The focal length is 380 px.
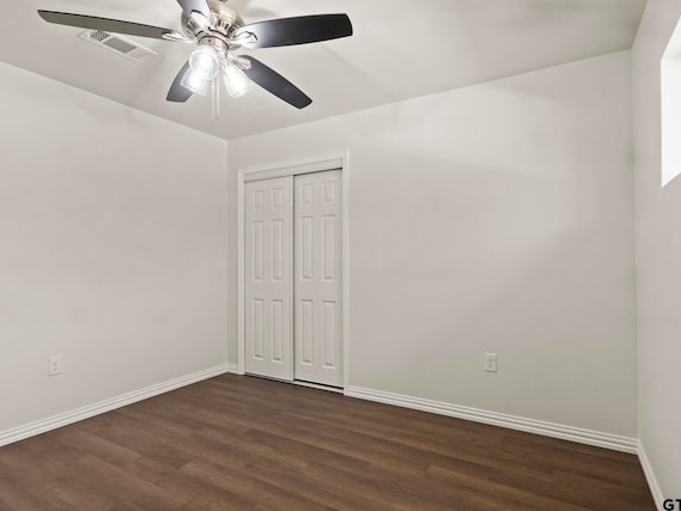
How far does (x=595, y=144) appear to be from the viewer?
7.83ft

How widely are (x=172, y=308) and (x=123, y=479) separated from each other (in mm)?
1679

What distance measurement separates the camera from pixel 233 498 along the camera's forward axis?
6.13 ft

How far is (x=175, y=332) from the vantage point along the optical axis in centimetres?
353

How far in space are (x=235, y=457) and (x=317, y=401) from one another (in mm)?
1021

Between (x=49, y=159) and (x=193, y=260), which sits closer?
(x=49, y=159)

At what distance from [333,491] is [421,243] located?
5.91 feet

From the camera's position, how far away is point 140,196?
3248 mm

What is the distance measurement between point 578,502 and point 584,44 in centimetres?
250

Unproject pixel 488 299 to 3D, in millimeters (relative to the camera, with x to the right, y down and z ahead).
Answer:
(1069, 318, 2724)

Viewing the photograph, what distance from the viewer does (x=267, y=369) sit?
3.82 metres

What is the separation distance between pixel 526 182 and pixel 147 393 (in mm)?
3434

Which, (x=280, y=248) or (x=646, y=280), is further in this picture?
(x=280, y=248)

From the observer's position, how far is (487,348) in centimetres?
272

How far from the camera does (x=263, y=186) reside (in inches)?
152

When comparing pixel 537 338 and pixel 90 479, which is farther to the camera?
pixel 537 338

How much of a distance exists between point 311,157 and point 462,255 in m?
1.64

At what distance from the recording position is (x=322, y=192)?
11.6 feet

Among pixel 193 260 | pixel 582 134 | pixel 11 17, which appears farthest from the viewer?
pixel 193 260

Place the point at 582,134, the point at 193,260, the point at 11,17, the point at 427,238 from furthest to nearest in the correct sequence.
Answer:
the point at 193,260 → the point at 427,238 → the point at 582,134 → the point at 11,17

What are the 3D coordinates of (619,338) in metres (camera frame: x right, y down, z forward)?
(1.72, 0.51, 2.32)

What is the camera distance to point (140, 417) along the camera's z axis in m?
2.84

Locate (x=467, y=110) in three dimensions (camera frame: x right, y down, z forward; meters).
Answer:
(0.94, -1.08, 2.81)
